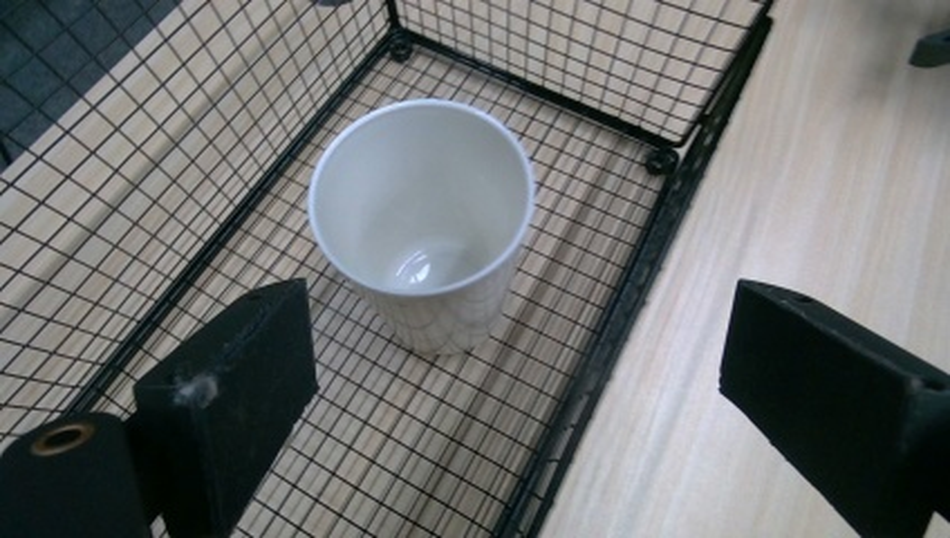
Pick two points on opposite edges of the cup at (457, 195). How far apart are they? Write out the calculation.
Real span ≈ 7.1 cm
Edges: (356, 288), (516, 141)
Span in pixels = √((516 - 356)² + (288 - 141)²) = 217 px
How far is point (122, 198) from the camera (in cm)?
27.5
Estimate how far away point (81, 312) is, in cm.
24.9
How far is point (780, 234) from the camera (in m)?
0.272
